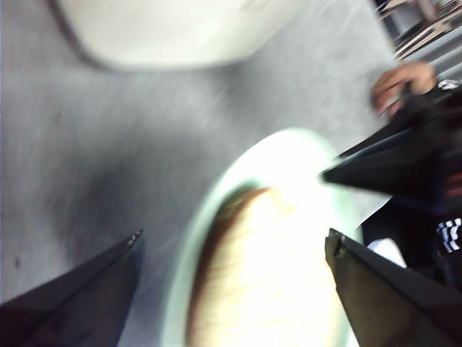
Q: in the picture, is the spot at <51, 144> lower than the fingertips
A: No.
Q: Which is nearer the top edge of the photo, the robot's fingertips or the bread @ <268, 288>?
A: The robot's fingertips.
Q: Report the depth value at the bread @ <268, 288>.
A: ~0.158m.
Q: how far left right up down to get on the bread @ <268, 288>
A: 0.015m right, then 0.035m down.
